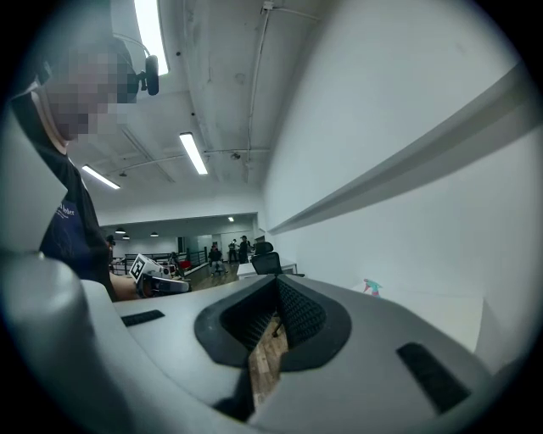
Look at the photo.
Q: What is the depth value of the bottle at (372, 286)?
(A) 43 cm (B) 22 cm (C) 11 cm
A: A
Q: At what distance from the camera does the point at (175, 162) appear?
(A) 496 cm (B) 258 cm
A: B
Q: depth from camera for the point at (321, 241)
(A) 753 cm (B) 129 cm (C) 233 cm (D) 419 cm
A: B
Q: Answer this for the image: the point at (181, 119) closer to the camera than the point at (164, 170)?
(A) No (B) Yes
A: B
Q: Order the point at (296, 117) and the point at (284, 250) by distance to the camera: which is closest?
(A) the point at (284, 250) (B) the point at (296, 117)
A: B
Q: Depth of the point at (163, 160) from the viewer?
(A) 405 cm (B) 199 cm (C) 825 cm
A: B
